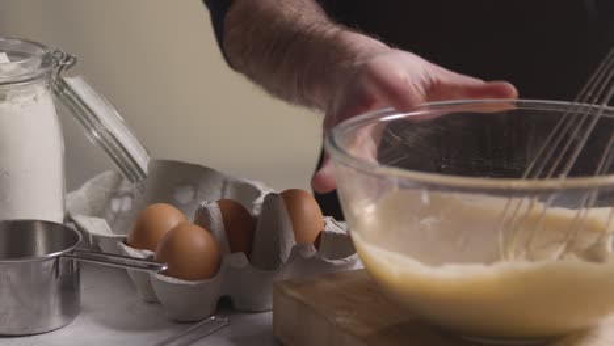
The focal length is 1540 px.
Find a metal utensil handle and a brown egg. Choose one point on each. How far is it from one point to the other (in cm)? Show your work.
Metal utensil handle: at (116, 261), depth ≈ 113.4 cm
Brown egg: at (189, 253), depth ≈ 113.2 cm
Gap in the image plane ≈ 5.4 cm
Depth gap = 113.4 − 113.2 = 0.2 cm
Distance = √(gap in the image plane² + depth gap²) = √(5.4² + 0.2²) = 5.4 cm
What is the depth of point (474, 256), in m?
0.975
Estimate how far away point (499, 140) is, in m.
1.135
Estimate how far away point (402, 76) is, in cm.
115.8
